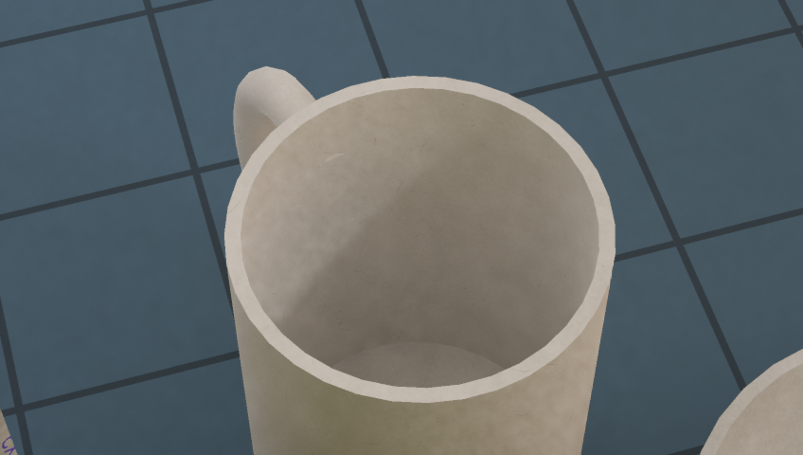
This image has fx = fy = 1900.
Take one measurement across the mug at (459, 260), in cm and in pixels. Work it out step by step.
Physical size ≈ 7.2 cm
Opposite edges: (226, 260), (614, 260)
Size in pixels = 614 − 226 = 388 px
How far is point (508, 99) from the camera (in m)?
0.373
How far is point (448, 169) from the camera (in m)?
0.396
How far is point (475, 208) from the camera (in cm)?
40.5
